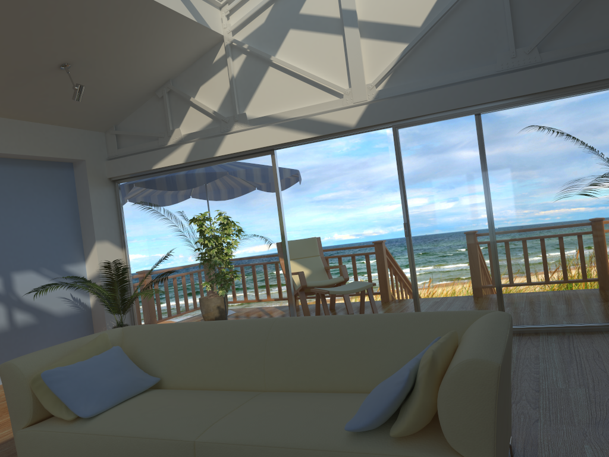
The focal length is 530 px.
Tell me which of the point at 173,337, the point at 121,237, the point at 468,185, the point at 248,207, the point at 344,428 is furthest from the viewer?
the point at 121,237

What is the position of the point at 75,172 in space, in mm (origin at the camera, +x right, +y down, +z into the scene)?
(-2637, -641, 6082)

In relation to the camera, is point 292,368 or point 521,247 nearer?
point 292,368

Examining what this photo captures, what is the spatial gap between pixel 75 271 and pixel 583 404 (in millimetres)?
5163

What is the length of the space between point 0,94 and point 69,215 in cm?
159

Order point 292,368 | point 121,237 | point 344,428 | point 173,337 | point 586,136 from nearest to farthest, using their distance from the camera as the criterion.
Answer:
point 344,428
point 292,368
point 173,337
point 586,136
point 121,237

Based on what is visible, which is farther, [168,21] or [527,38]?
[168,21]

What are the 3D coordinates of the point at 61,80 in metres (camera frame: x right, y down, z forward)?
(-2.31, -1.41, 5.02)

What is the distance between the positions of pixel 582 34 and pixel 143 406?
13.9ft

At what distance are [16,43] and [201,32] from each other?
1744 millimetres

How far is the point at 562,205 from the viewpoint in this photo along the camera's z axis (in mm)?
4371

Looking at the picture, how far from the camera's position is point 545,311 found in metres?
4.47

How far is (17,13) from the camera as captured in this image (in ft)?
13.2

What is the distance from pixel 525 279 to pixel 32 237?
485cm

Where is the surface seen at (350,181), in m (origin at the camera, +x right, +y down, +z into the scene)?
(1.02, -1.04, 11.72)

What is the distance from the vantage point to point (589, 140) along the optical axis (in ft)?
14.0

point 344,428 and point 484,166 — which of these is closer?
point 344,428

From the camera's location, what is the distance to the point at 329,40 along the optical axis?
516 cm

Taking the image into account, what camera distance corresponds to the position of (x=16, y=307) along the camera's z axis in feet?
17.3

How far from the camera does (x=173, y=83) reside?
19.5ft

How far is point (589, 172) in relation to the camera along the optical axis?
168 inches

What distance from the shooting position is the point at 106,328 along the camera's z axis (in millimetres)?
6023

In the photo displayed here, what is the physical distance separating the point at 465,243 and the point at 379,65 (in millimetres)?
1840
